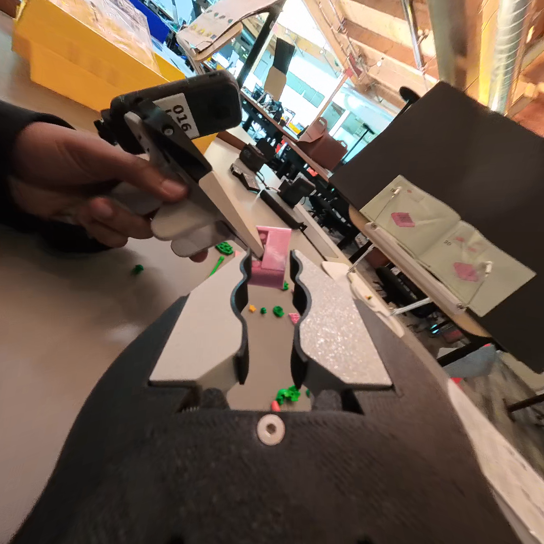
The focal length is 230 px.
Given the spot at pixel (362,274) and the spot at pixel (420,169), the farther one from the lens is the spot at pixel (362,274).
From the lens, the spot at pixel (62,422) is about five inches away.
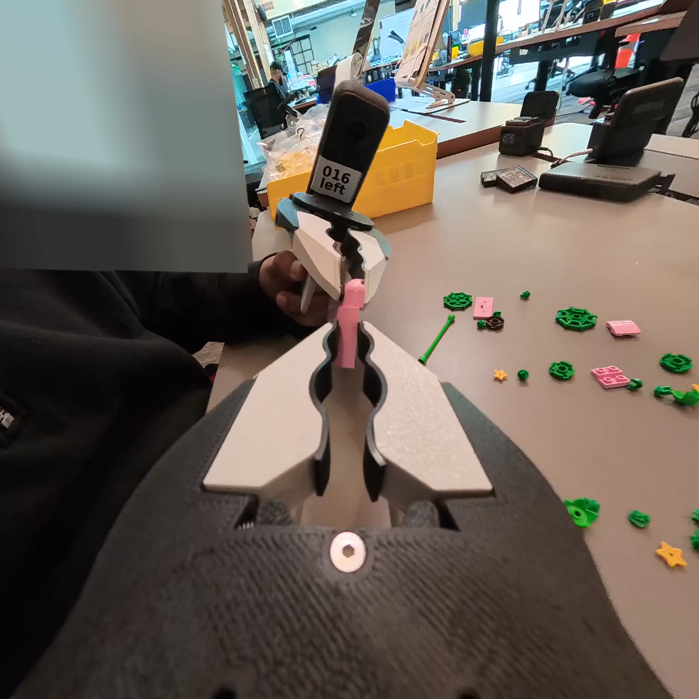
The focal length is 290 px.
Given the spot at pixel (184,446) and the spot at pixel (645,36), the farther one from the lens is the spot at pixel (645,36).
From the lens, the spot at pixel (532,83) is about one hundred seventy-five inches away.
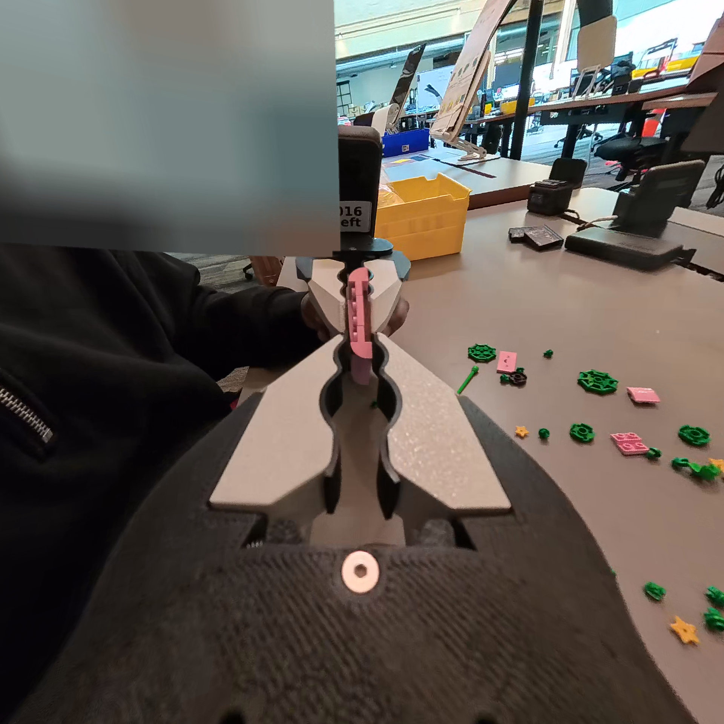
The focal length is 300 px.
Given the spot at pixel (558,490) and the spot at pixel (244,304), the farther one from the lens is the spot at pixel (244,304).
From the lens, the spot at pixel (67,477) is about seven inches away.
